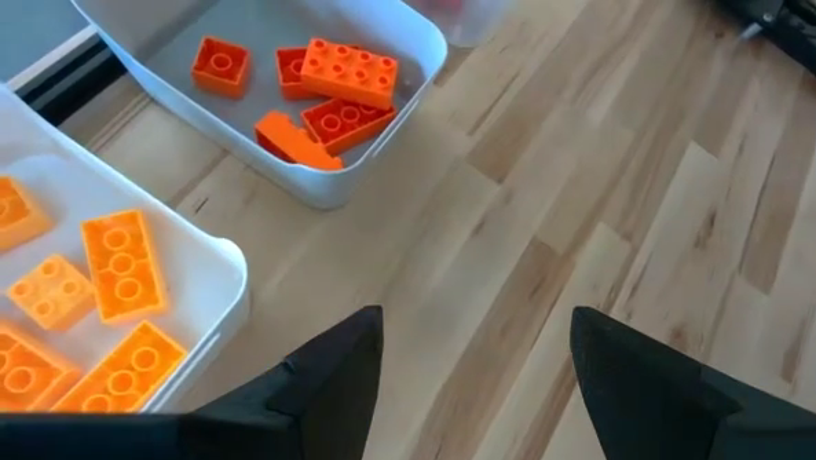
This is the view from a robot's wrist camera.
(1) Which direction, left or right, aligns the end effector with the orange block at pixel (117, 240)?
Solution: left
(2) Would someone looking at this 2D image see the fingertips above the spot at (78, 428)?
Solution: yes
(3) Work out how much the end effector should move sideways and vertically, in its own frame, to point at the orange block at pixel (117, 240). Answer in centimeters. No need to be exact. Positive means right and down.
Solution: [-21, 3]
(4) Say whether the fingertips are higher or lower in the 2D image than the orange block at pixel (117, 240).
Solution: lower
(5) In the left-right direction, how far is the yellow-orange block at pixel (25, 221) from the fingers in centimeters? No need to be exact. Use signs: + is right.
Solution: -26
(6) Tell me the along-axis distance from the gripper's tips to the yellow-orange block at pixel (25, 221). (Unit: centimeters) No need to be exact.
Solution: 16
